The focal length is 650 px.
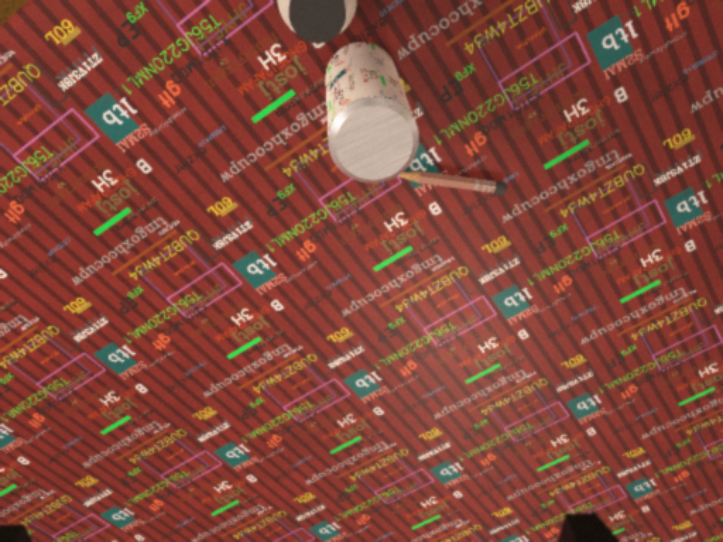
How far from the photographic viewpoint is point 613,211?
0.562 meters

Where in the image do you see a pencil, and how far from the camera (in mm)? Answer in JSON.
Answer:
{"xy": [456, 182], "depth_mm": 527}

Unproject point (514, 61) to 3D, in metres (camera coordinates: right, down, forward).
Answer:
(0.115, -0.158, 0.486)

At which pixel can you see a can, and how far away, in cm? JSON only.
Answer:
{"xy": [369, 115], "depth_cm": 36.4}

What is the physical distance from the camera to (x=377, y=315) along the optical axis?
1.995 feet

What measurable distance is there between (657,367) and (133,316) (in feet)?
1.712

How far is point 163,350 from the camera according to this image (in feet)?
2.020

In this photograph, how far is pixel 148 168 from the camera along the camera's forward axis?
0.515m

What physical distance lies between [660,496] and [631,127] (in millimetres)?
488

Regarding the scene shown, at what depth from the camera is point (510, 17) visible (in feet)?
1.539

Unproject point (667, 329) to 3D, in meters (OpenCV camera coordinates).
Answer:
(0.302, 0.058, 0.639)

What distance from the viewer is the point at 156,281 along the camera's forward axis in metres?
0.573

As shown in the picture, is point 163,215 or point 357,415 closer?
point 163,215

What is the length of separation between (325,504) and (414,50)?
52.1cm

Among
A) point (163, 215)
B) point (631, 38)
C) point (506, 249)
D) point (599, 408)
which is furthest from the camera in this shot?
point (599, 408)

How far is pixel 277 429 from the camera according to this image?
682 mm

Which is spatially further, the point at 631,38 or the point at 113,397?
the point at 113,397

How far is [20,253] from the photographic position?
55.0 cm

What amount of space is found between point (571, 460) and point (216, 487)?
40.2 cm
